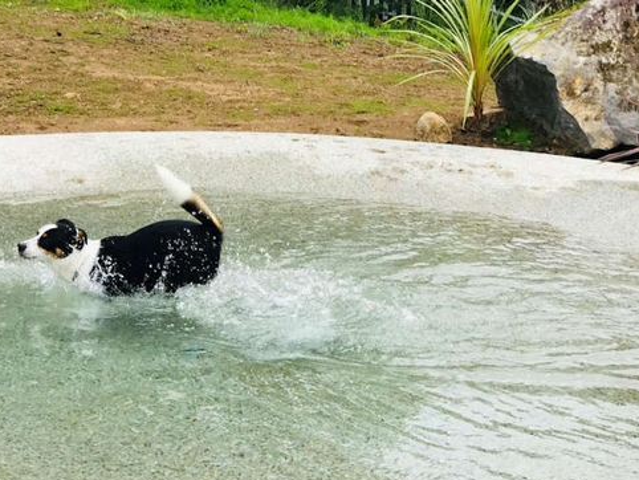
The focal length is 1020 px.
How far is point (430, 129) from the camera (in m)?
8.20
